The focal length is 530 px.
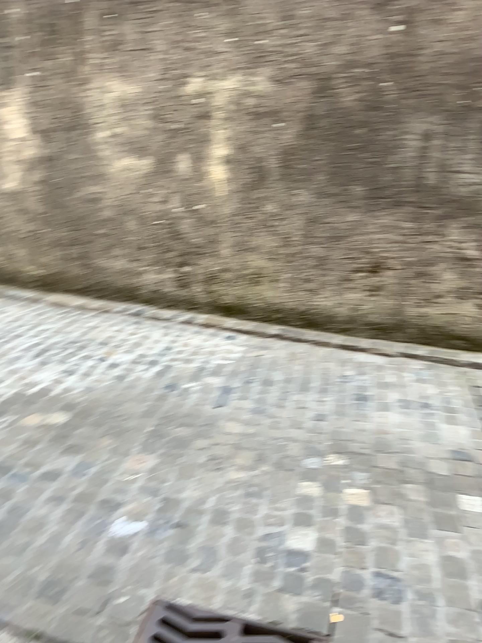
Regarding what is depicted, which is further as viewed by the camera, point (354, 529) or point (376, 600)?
point (354, 529)

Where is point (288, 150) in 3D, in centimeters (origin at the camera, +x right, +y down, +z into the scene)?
(29, -106, 337)

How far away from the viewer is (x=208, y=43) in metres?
3.38

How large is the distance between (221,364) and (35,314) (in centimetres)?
159

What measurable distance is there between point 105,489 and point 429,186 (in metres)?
2.41

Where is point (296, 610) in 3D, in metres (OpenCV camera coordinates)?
(0.16, 0.86, 1.57)

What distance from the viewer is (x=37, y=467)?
219cm

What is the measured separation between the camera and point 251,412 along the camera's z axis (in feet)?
8.61

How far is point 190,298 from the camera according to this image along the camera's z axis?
3.86 meters

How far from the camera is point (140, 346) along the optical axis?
11.0ft

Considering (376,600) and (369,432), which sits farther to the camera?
(369,432)

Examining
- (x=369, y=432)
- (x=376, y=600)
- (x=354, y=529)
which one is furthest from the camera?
(x=369, y=432)

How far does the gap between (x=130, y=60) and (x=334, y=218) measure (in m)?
1.74

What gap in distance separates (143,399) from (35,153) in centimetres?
236

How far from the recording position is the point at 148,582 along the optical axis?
166 cm

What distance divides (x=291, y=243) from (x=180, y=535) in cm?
213

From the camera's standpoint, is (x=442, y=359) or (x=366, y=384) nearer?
(x=366, y=384)

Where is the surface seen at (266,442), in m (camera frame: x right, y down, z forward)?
(0.11, 0.55, 2.38)

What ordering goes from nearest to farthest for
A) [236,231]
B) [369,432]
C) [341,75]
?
[369,432]
[341,75]
[236,231]

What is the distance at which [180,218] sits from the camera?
3.73m

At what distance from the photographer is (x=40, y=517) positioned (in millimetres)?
1918

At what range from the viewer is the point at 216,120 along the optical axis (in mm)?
3484

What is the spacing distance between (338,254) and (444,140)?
2.88ft
